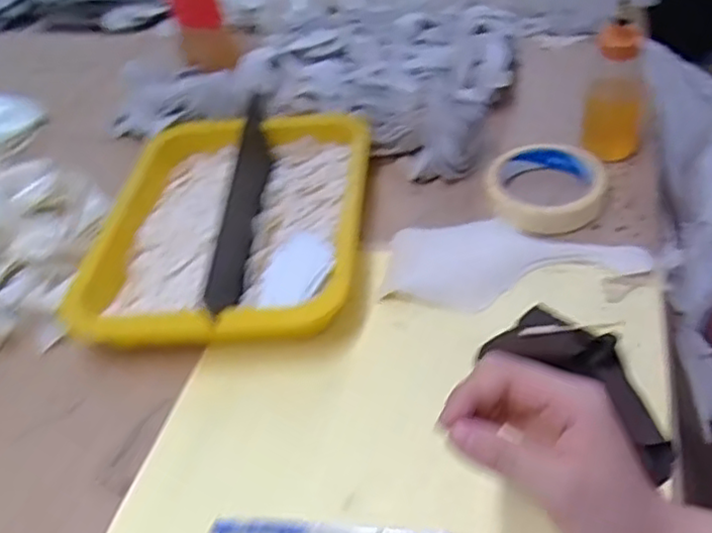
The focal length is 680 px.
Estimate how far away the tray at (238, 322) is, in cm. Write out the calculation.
Endpoints: (79, 267), (356, 267)
True size ~ 21.6 cm
Apparent size = 356 - 79 = 277 px
Depth = focal length * true size / apparent size = 680 * 21.6 / 277 = 53.0 cm
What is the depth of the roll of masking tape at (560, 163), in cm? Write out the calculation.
Endpoints: (484, 189), (608, 189)
True size ~ 10.4 cm
Apparent size = 608 - 484 = 124 px
Depth = focal length * true size / apparent size = 680 * 10.4 / 124 = 57.0 cm
